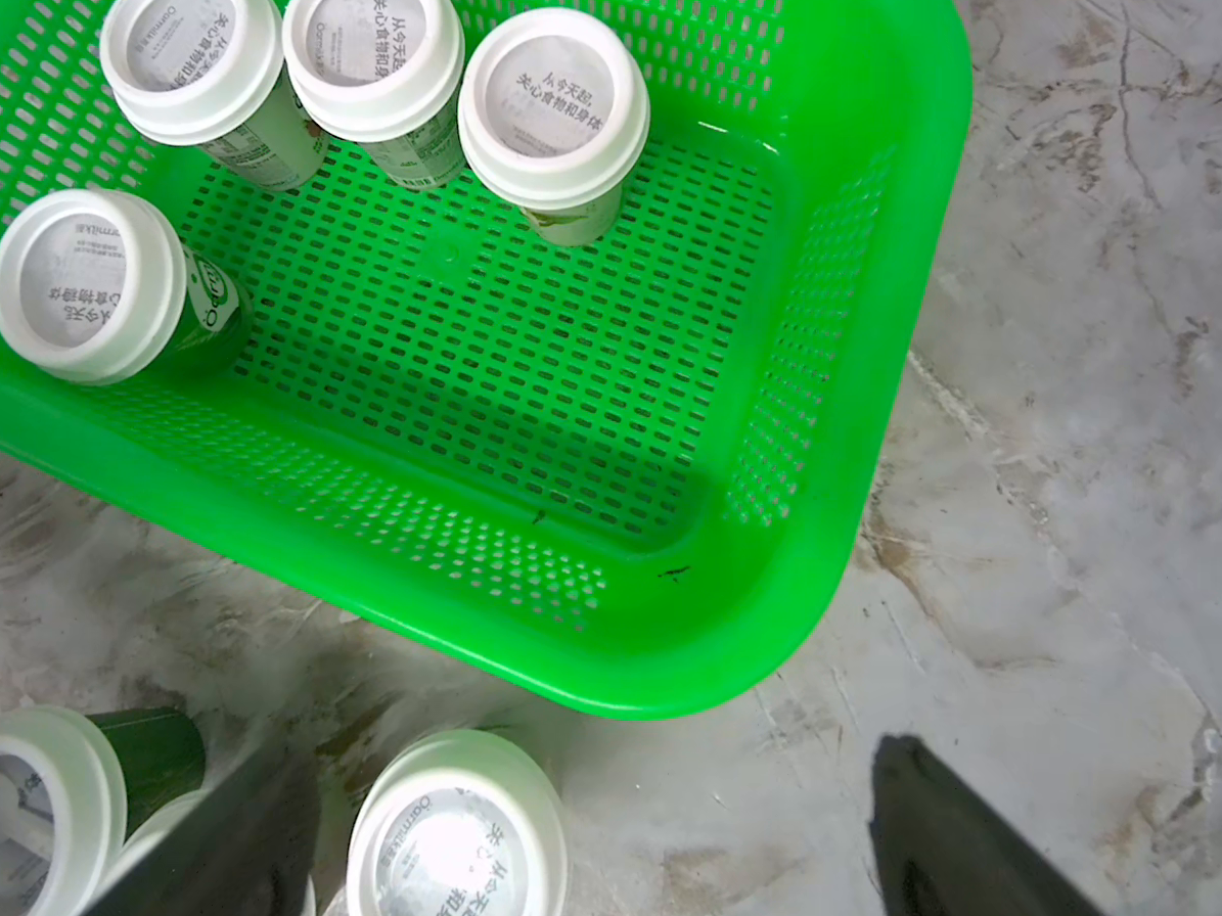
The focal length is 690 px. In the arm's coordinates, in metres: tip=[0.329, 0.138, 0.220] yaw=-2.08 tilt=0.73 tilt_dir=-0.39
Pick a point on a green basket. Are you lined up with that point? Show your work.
Green basket: pixel (928, 111)
Where the gripper would land if lowered straight down: (638, 671)
Gap right in the image ≈ 0.097 m
Gap up in the image ≈ 0.164 m
Image right, in the arm's axes = (cos(yaw), sin(yaw)) = (cos(-2.08), sin(-2.08)) = (-0.487, -0.873)
Image up, in the arm's axes = (-sin(yaw), cos(yaw)) = (0.873, -0.487)
Move = gap right × image right + gap up × image up = 0.097 × (-0.487, -0.873) + 0.164 × (0.873, -0.487) = (0.096, -0.165) m
New position = tip + move = (0.329, 0.138) + (0.096, -0.165) = (0.425, -0.027) m
Distance to move = √(0.096² + (-0.165)²) = 0.191 m
Lined up (within 0.02 m)? 0.191 ≥ 0.02, so no
